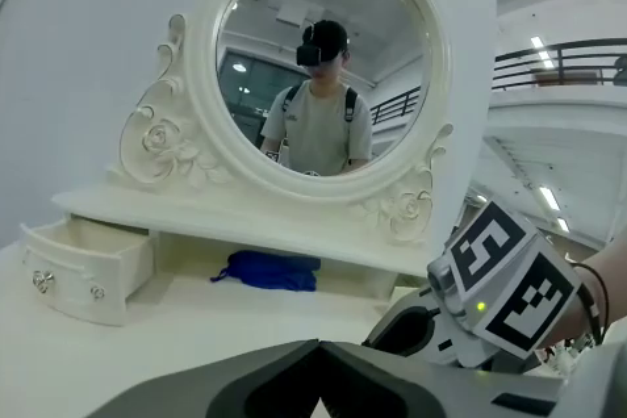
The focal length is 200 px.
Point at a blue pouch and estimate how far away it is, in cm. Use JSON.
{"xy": [268, 271], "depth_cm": 31.7}
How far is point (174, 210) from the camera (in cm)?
24.9
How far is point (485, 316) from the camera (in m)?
0.084
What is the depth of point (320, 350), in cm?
10.1
